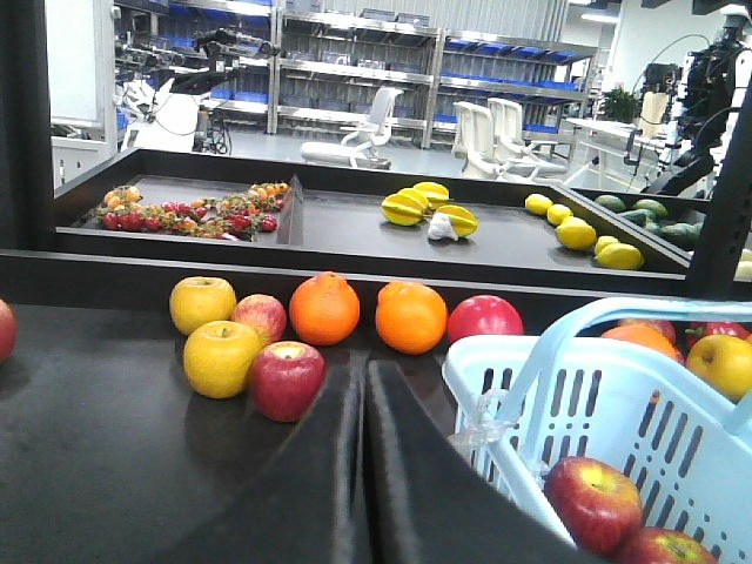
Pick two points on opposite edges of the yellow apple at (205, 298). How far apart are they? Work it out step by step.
Physical span ≈ 7.8 cm
Opposite edges: (170, 312), (232, 288)
Apparent span = √((232 − 170)² + (312 − 288)²) = 66 px
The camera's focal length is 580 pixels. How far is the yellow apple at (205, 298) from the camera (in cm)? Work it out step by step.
Distance from the camera = focal length × physical span ÷ apparent span = 580 × 7.8 ÷ 66 = 68.5 cm
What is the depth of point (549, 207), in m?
1.508
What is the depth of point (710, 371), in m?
0.715
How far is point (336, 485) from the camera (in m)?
0.073
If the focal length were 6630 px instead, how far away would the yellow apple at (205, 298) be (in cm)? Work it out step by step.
Distance from the camera = focal length × physical span ÷ apparent span = 6630 × 7.8 ÷ 66 = 783.5 cm
